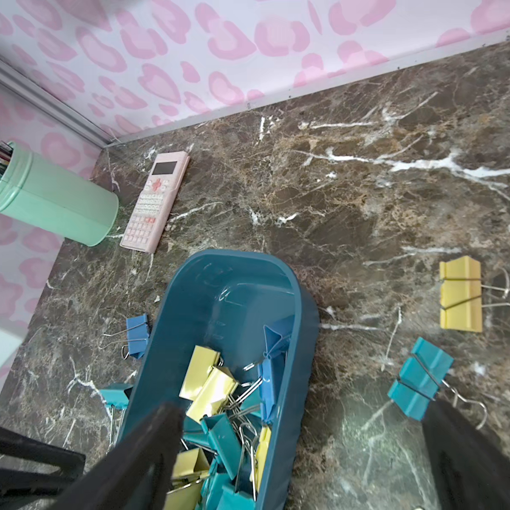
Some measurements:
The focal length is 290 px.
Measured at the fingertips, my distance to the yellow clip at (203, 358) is 241 mm.
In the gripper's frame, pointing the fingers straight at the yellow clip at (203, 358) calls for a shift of 103 mm to the left and 141 mm down.
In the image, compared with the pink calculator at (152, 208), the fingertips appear lower.
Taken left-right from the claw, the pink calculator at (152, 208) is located 234 mm to the left.
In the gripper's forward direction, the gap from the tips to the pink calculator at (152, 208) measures 373 mm.
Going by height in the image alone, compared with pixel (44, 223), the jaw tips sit lower.
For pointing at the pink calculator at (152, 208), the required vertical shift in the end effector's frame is down.
